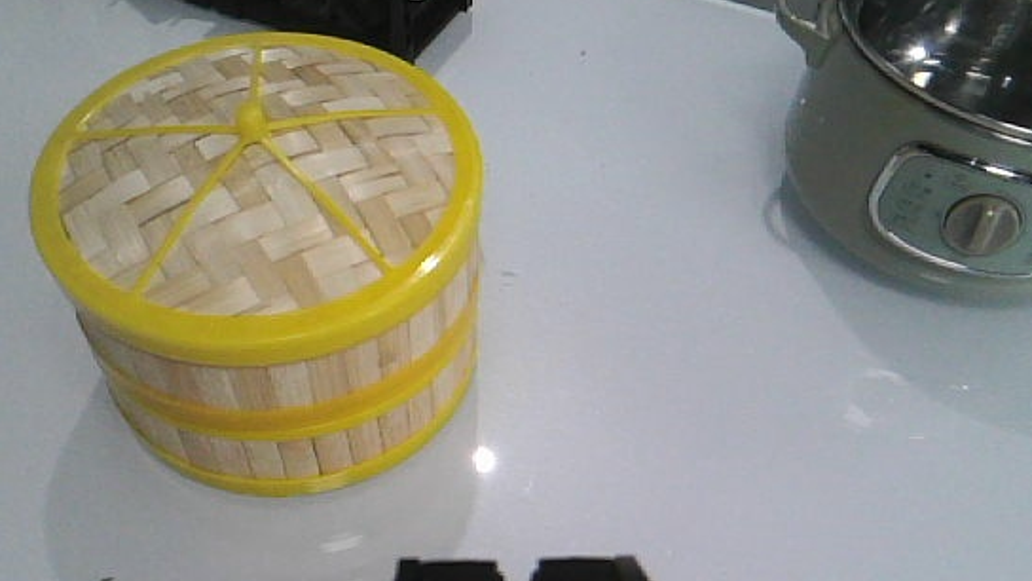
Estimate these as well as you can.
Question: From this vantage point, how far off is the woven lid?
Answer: 43.8 centimeters

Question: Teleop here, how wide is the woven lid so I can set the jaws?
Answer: 21.3 centimeters

